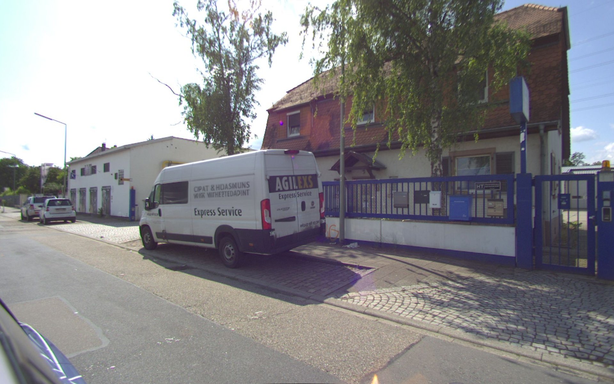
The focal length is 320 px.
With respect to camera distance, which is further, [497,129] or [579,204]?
[497,129]

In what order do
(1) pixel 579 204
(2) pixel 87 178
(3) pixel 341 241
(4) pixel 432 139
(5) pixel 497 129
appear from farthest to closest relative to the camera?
1. (2) pixel 87 178
2. (5) pixel 497 129
3. (3) pixel 341 241
4. (4) pixel 432 139
5. (1) pixel 579 204

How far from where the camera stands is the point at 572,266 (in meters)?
7.08

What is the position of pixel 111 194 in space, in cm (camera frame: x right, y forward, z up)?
(-1358, 2265, -25)

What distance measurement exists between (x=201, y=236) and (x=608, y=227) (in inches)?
323

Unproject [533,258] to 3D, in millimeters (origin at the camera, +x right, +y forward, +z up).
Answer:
(4678, 6461, -1335)

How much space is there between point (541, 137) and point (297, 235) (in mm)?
8071

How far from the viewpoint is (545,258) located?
652 cm

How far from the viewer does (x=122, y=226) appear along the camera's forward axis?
18.4m

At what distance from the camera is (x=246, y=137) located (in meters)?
15.3

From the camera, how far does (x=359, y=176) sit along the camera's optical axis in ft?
47.2

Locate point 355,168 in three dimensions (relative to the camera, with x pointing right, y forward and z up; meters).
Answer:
(2.42, 14.50, 1.00)

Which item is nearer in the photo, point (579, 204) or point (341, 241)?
point (579, 204)

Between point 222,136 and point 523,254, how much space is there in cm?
1118

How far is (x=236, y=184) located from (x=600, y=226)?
7143 mm

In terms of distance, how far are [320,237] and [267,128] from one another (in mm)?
12421

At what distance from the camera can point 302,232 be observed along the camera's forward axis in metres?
7.17

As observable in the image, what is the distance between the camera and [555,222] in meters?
6.41

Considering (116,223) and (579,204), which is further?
(116,223)

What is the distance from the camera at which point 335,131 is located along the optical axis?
15292mm

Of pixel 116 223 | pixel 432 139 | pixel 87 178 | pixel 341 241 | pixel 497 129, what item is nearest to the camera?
pixel 432 139

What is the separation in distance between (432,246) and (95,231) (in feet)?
51.1

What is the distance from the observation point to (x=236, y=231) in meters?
6.86
